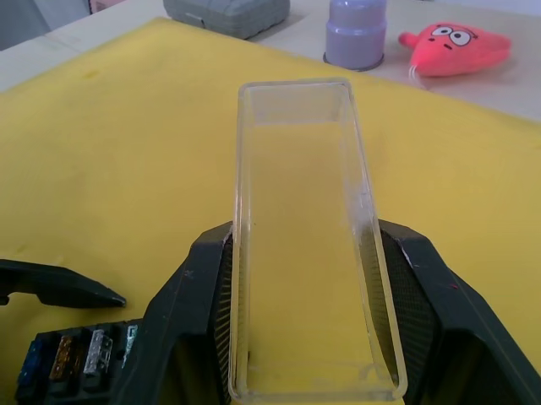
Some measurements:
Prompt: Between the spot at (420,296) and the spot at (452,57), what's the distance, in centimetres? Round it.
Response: Straight line: 38 centimetres.

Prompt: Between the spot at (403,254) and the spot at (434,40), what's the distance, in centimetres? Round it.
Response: Straight line: 37 centimetres.

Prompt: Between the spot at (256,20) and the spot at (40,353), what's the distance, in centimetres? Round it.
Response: Straight line: 48 centimetres.

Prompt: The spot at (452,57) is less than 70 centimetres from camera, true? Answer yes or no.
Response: yes

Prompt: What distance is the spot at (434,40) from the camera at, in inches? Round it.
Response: 14 inches, roughly.

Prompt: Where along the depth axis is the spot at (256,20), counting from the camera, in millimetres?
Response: 491 millimetres from the camera.

